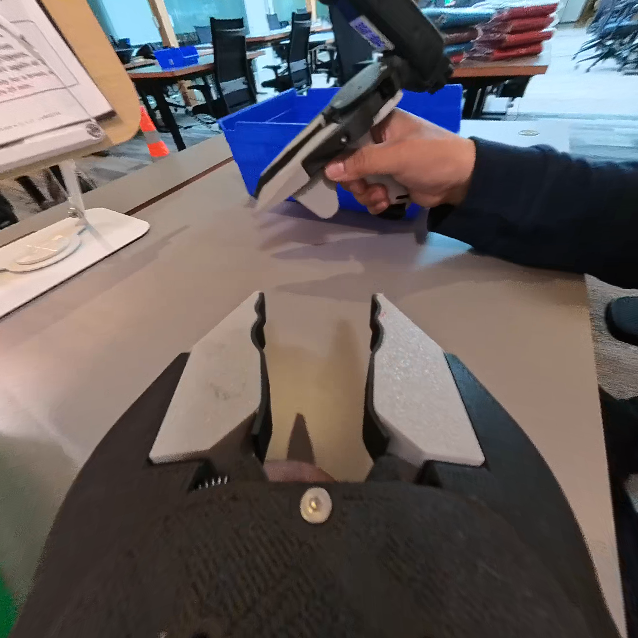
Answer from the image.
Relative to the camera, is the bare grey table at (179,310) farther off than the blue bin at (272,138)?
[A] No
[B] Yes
[A] No
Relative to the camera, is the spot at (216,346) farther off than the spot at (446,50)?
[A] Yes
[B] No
[B] No
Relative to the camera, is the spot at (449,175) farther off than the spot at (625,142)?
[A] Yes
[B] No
[B] No
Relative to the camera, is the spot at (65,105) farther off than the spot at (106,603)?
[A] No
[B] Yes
[B] Yes
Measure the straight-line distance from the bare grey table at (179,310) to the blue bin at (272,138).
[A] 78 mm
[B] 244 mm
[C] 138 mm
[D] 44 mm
[B] 244 mm
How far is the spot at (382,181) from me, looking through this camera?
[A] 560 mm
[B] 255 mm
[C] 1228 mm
[B] 255 mm
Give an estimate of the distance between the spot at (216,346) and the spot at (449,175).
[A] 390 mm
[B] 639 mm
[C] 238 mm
[C] 238 mm
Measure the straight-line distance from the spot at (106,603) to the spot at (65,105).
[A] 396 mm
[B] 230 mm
[A] 396 mm
